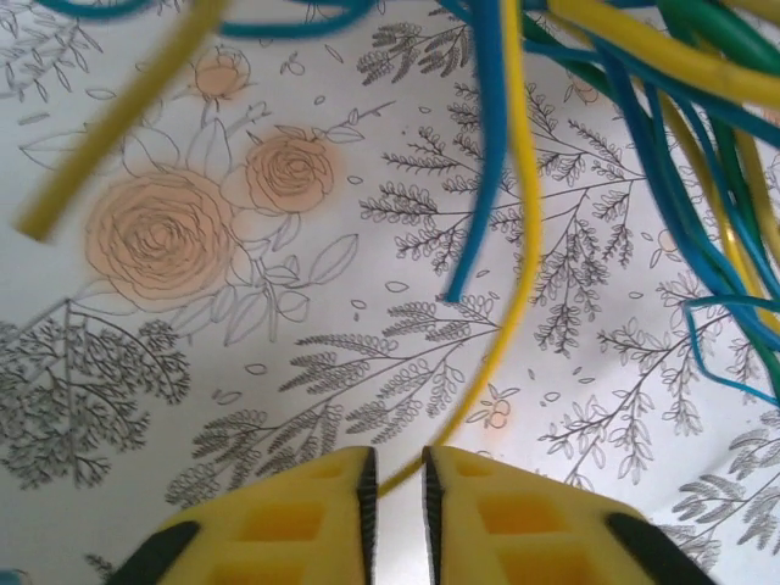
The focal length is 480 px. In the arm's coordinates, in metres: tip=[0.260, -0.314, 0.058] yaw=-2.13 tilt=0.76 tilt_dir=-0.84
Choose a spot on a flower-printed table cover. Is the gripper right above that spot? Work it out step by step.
Flower-printed table cover: pixel (228, 319)
Where the gripper would land: (364, 455)
Error right in the picture: about -0.039 m
Error up in the picture: about 0.037 m
Picture right, in the arm's axes = (cos(yaw), sin(yaw)) = (cos(-2.13), sin(-2.13)) = (-0.531, -0.848)
Picture up, in the arm's axes = (-sin(yaw), cos(yaw)) = (0.848, -0.531)
Move = error right * picture right + error up * picture up = -0.039 * (-0.531, -0.848) + 0.037 * (0.848, -0.531) = (0.052, 0.013) m
Target = tip + move = (0.260, -0.314) + (0.052, 0.013) = (0.312, -0.301) m
Distance to move = sqrt(0.052^2 + 0.013^2) = 0.054 m
Lined up (within 0.02 m)? 0.054 >= 0.02, so no
